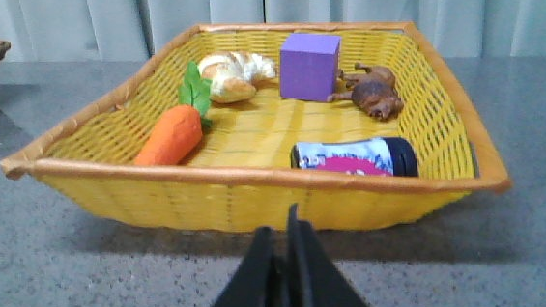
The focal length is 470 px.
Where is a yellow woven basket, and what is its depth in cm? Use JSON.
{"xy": [236, 185], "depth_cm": 26.5}
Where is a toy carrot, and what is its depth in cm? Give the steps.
Pixel: (176, 134)
Endpoints: (164, 113), (202, 134)
Span in the image = sqrt((202 - 164)^2 + (134 - 113)^2) = 43 px
True span: about 3.8 cm
Distance from the camera = focal length * true span / span in the image = 470 * 3.8 / 43 = 41.5 cm
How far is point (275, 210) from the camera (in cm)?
28.5
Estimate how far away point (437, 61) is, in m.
0.45
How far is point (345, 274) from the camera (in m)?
0.28
